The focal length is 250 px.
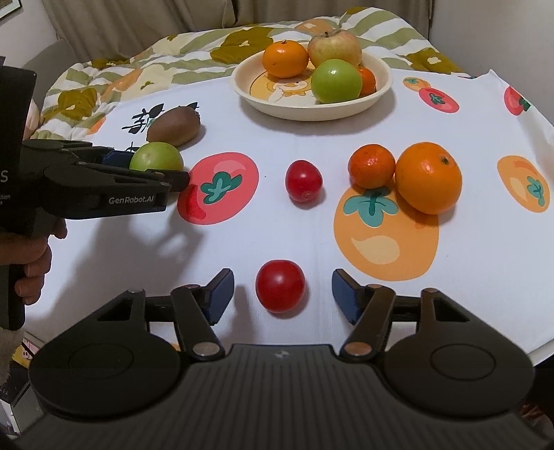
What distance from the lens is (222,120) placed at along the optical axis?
288 mm

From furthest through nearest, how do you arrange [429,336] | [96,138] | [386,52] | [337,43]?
1. [386,52]
2. [96,138]
3. [337,43]
4. [429,336]

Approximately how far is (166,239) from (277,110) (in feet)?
0.523

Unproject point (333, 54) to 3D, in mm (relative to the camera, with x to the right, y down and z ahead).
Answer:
(64, -192, 266)

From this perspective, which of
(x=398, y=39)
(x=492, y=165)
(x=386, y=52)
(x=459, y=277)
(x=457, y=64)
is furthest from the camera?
(x=457, y=64)

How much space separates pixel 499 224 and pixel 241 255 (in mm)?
228

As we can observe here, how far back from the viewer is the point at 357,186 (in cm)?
21.1

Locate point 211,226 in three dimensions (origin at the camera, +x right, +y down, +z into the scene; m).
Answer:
(-0.056, 0.011, 0.205)

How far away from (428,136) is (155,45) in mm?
1425

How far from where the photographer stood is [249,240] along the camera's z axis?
0.194 m

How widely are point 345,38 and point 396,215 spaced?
0.228m

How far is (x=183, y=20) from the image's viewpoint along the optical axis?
1.004 m

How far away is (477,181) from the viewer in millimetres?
198

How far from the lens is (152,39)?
108.2 cm

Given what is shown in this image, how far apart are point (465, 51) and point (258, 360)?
4.292 feet

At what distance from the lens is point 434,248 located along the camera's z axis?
6.69 inches

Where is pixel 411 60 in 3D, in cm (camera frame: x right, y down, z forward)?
(45.1, -52.4, 69.0)

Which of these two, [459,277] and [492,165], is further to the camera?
[492,165]

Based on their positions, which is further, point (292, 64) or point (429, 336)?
point (292, 64)

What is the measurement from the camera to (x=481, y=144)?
224 millimetres

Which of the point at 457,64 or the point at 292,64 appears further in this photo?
the point at 457,64

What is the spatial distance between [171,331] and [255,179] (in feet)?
0.473

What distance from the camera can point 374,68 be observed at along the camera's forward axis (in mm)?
288
